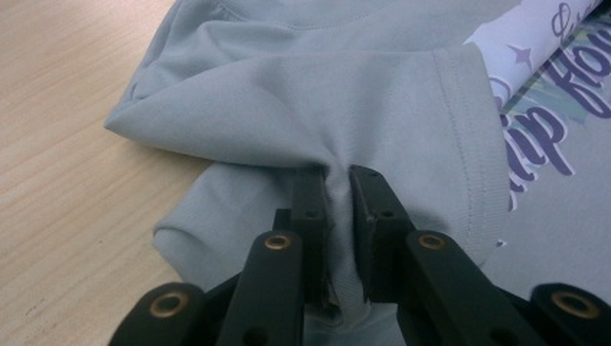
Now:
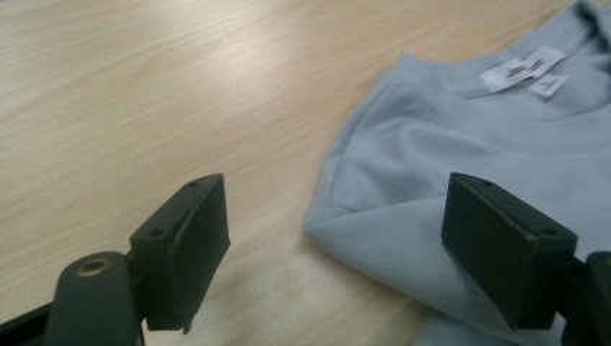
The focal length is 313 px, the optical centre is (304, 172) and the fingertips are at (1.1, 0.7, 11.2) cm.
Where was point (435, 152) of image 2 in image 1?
[241, 41]
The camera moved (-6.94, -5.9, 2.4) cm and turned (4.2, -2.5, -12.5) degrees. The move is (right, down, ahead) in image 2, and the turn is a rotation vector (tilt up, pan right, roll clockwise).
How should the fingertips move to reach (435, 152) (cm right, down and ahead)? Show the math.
In image 1: (241, 41)
Lens distortion: small
Corrected for the turn = (241, 41) rotated by (-4.2, 2.5, 12.5) degrees = (283, 59)
Disparity in x = 283 - 435 = -152 px
Pixels from centre = 283 - 304 = -21 px
Depth = (focal length · move right - pixels from centre · move ahead) / disparity = (313 · (-6.94) - (-21) · 2.4) / (-152) = (-2172.22 - (-50.4)) / (-152) = -2121.82 / (-152) = 14.0 cm
Right of the camera = (x - centre x) · depth / focal length = (435 - 304) · 14.0 / 313 = 5.9 cm
Down from the camera = (y - centre y) · depth / focal length = (152 - 172) · 14.0 / 313 = -0.9 cm
From the fingertips = (right, down, depth) - fingertips = (5.9, -0.9, 14.0) - (1.1, 0.7, 11.2) = (4.8, -1.6, 2.8) cm
If I closed now, would that point be between the fingertips? no
